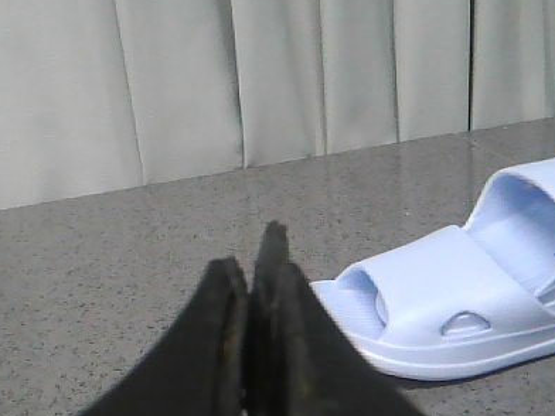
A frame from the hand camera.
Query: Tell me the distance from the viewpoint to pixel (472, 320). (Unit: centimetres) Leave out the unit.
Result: 42.6
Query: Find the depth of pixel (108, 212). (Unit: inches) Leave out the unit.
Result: 28.3
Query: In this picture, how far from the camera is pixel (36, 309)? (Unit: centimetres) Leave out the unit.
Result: 54.7
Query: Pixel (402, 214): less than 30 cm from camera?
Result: No
